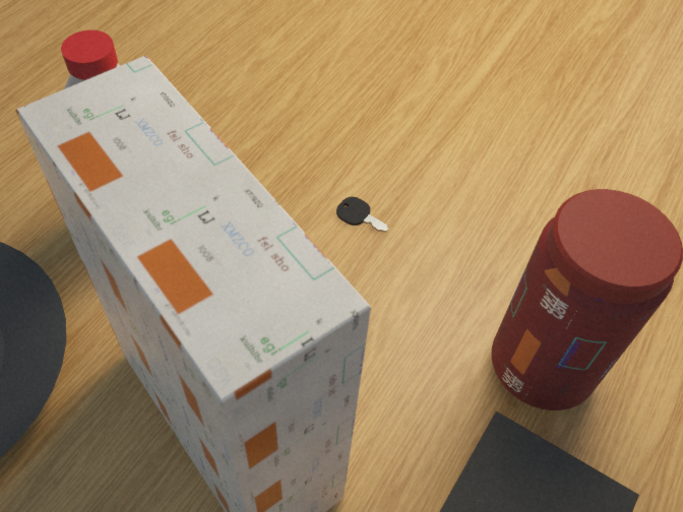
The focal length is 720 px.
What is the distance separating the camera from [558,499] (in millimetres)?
401

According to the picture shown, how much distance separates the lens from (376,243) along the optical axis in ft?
1.799

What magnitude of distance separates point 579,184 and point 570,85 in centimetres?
12.0

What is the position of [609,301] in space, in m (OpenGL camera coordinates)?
(0.135, -0.023, -0.366)

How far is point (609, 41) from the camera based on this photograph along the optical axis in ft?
2.299

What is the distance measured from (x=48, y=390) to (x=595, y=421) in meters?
0.352

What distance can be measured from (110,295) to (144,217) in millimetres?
101

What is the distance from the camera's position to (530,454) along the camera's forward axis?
41.5 centimetres

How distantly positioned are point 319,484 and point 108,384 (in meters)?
0.175

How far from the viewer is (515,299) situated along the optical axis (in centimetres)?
43.4

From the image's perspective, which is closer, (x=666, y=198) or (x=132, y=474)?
(x=132, y=474)

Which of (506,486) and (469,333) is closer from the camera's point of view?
(506,486)

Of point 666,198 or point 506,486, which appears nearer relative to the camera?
point 506,486

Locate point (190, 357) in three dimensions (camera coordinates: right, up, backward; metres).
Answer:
(-0.050, -0.034, -0.238)

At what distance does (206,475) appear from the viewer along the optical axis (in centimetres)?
41.0

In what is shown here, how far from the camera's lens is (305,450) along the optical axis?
321 mm

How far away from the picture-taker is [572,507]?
15.71 inches
